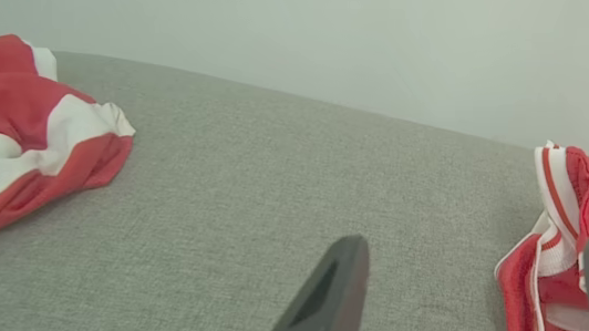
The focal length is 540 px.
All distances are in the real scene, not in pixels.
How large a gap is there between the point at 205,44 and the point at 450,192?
422 millimetres

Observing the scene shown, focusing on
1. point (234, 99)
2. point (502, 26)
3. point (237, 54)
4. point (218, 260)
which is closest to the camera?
point (218, 260)

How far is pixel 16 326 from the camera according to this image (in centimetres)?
23.7

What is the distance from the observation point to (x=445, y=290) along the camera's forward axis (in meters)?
0.254

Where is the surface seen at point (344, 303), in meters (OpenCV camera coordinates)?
(0.008, 0.023, 0.089)

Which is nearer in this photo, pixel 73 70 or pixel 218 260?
pixel 218 260

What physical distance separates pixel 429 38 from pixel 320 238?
403 millimetres

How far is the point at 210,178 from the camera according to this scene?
334 millimetres

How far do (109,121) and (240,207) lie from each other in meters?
0.099

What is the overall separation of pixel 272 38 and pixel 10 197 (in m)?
0.428

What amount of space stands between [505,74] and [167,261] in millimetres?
481

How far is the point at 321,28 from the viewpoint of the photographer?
644 mm

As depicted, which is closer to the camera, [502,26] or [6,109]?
[6,109]

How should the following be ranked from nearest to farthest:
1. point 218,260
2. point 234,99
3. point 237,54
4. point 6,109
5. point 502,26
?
point 218,260 < point 6,109 < point 234,99 < point 502,26 < point 237,54

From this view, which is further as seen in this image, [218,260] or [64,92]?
[64,92]

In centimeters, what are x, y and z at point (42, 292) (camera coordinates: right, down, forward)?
(-10.1, 5.4, 25.2)

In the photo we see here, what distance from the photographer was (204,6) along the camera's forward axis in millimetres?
668

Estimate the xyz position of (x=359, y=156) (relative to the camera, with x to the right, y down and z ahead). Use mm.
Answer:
(44, -7, 378)

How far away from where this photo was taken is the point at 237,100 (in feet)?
1.495

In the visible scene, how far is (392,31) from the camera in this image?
0.626 m

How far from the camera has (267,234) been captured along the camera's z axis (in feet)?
0.948

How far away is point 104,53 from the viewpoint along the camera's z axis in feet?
2.367

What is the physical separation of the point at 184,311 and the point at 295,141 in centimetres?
17.4
